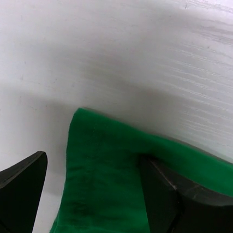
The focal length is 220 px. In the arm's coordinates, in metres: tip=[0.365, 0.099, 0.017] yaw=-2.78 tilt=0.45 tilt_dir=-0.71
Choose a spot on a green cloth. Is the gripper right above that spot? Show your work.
Green cloth: pixel (104, 185)
Where the gripper would land: (93, 153)
Error right in the picture: about 0.008 m
Error up in the picture: about -0.028 m
Picture right, in the arm's axes = (cos(yaw), sin(yaw)) = (cos(-2.78), sin(-2.78)) = (-0.935, -0.354)
Picture up, in the arm's axes = (-sin(yaw), cos(yaw)) = (0.354, -0.935)
Move = error right * picture right + error up * picture up = 0.008 * (-0.935, -0.354) + (-0.028) * (0.354, -0.935) = (-0.017, 0.023) m
Goal = tip + move = (0.365, 0.099) + (-0.017, 0.023) = (0.348, 0.122) m
Length of the move = sqrt((-0.017)^2 + 0.023^2) = 0.029 m
Lined up (within 0.02 m)? 0.029 >= 0.02, so no
